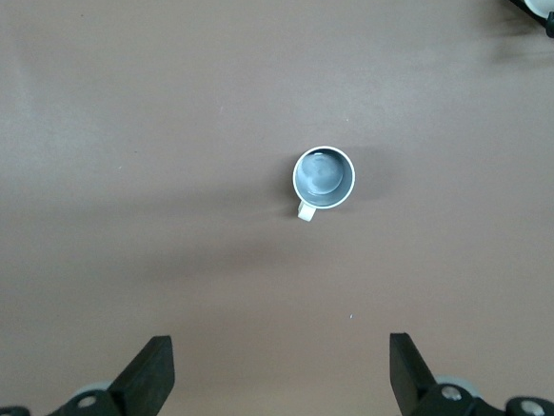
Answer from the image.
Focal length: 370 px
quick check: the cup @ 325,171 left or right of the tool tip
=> I'd say right.
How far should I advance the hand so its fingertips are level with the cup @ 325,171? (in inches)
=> About 17.0 in along the axis.
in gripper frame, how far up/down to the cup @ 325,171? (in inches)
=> The gripper should go 2.5 in up.
